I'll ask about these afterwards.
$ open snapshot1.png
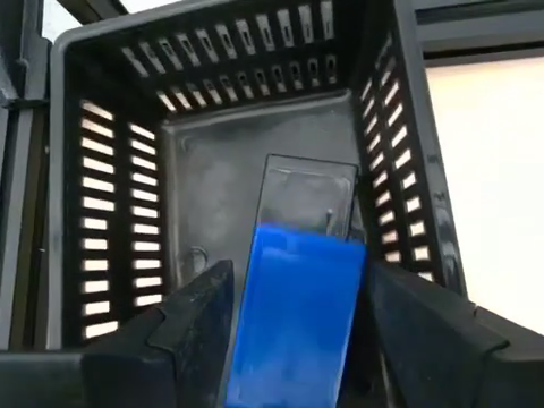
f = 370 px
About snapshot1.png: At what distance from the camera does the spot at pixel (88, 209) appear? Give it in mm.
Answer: 121 millimetres
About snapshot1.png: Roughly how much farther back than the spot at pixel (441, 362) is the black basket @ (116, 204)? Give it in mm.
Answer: 63 millimetres
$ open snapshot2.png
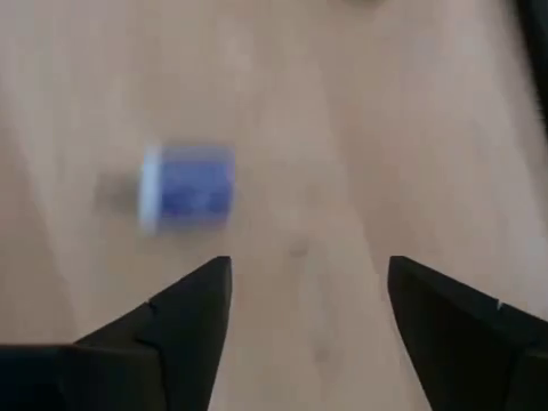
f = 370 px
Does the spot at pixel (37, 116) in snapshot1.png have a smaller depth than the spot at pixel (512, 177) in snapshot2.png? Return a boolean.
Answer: True
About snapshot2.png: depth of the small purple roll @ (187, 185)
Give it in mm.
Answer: 136 millimetres
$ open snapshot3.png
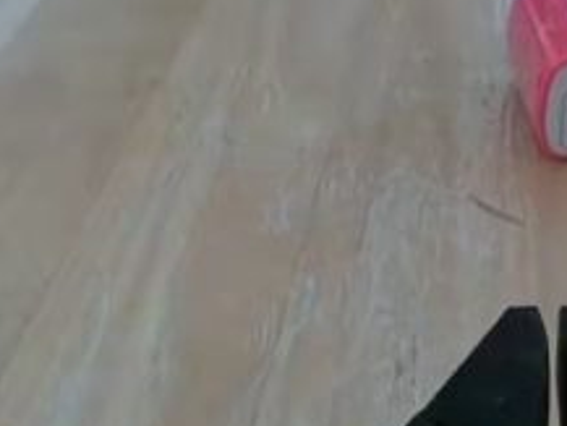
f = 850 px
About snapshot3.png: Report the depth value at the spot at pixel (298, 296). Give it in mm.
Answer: 162 millimetres
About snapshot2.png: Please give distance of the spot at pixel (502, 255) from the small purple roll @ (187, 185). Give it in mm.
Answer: 202 millimetres
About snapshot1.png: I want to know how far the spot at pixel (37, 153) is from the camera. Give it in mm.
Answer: 163 millimetres
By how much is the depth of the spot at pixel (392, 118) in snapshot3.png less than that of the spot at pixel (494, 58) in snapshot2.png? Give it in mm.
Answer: 47 millimetres
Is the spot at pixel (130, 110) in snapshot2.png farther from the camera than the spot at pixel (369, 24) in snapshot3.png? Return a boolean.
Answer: False
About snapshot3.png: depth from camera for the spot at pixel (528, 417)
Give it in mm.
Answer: 72 millimetres
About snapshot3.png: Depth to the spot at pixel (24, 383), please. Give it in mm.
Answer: 160 millimetres
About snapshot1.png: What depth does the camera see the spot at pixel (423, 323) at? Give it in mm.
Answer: 77 millimetres
